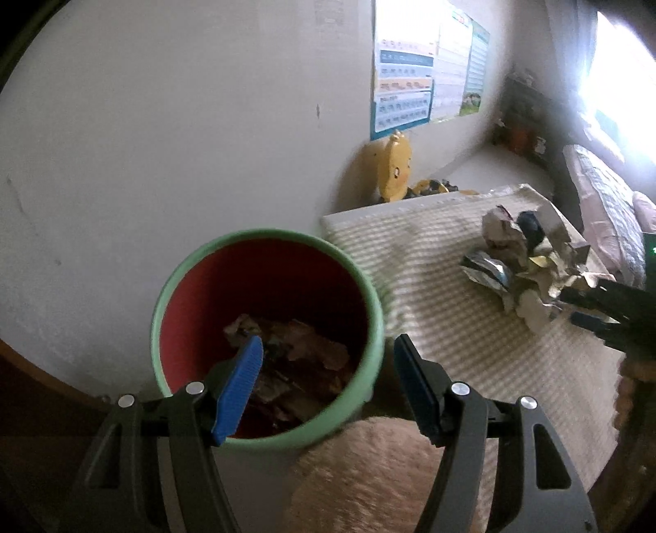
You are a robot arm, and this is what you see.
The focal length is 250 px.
The point @ x=396, y=168 and the spot at x=316, y=88: distance? No need to be exact.
36 cm
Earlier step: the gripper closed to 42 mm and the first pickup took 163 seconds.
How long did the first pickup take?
163 seconds
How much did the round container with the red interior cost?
The photo can't show what it cost.
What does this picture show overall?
A gripper's jaws are in front of a green-rimmed round bin holding crumpled material, beside a table with a checked cloth and more crumpled pieces, in a room with a calendar on the wall and a bright window.
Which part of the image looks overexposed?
The bright window area at the upper right is washed out.
Which is further off, the bin @ x=269, y=242 or the point @ x=396, y=168?
the point @ x=396, y=168
